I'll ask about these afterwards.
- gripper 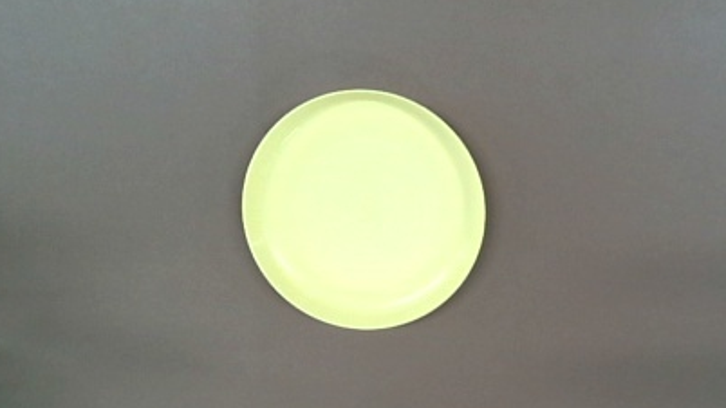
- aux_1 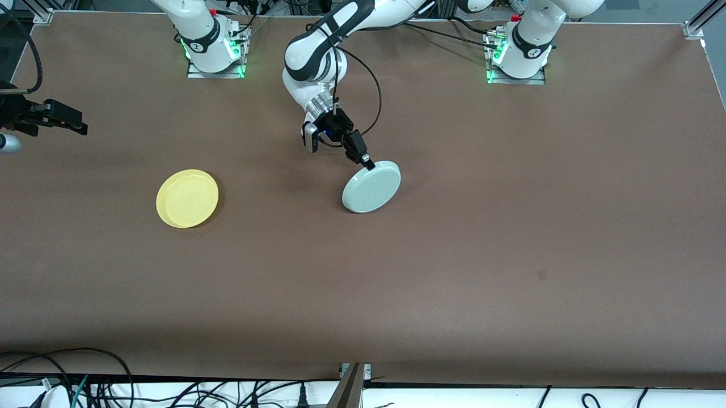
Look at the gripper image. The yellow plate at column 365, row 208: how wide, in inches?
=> About 7.3 inches.
